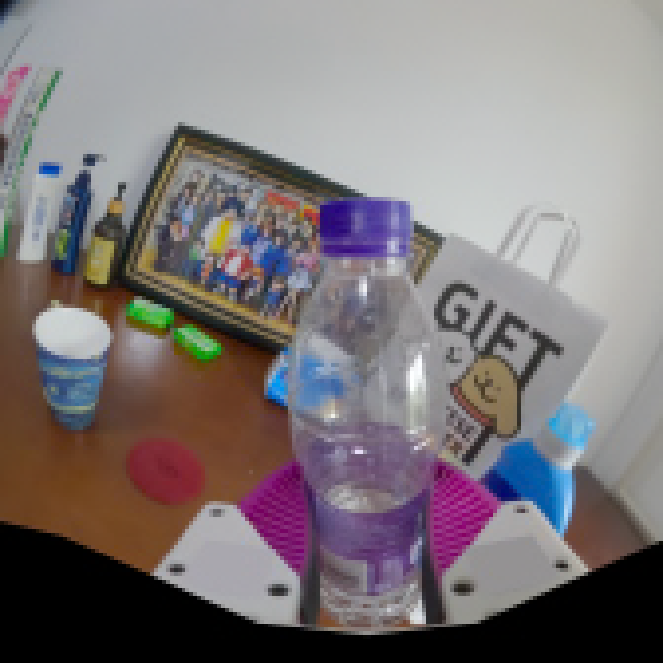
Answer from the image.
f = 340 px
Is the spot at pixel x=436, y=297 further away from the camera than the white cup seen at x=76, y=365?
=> Yes.
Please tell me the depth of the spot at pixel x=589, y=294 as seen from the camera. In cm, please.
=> 76.0 cm, roughly.
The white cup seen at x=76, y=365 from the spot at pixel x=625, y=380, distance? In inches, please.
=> Close to 55.2 in.
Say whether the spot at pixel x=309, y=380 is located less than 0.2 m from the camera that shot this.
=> Yes.
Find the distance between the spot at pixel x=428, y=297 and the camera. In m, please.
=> It's roughly 0.549 m from the lens.
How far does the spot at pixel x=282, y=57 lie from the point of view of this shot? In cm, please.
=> Its depth is about 55.7 cm.
